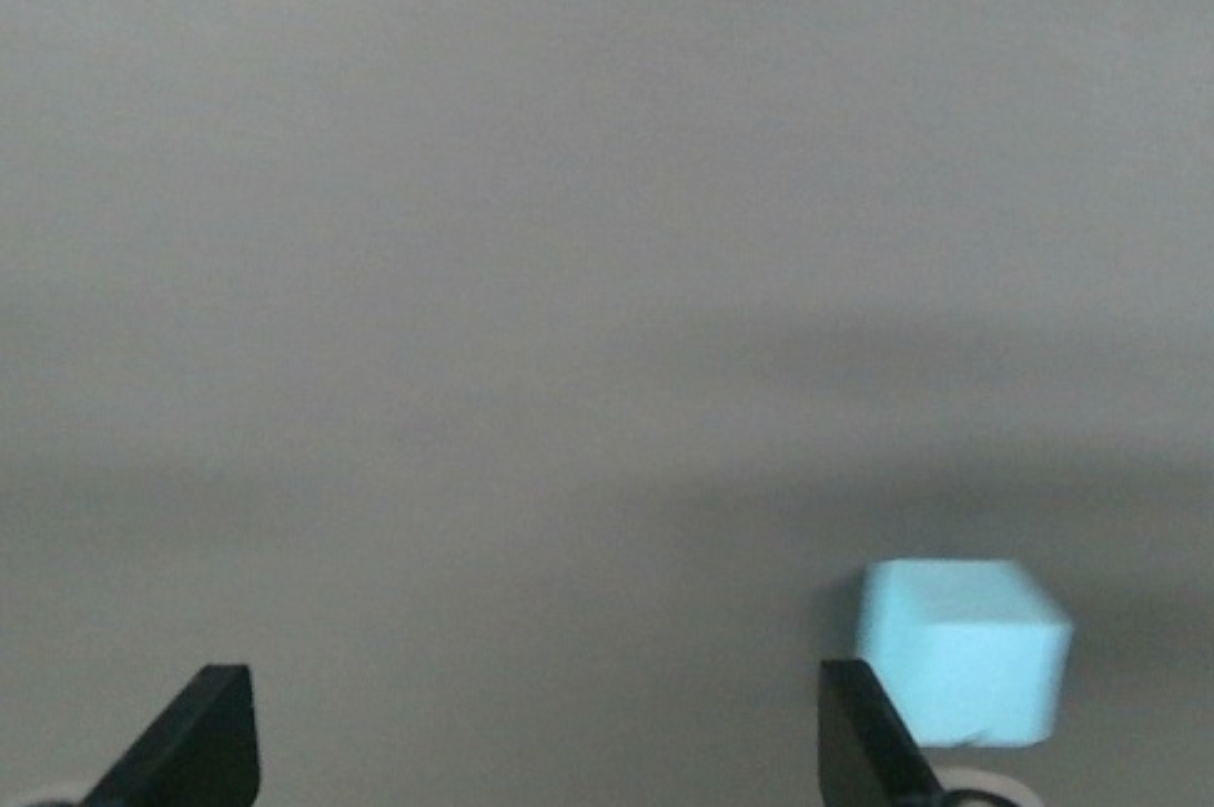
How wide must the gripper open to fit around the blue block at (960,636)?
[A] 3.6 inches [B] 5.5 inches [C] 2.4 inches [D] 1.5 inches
A
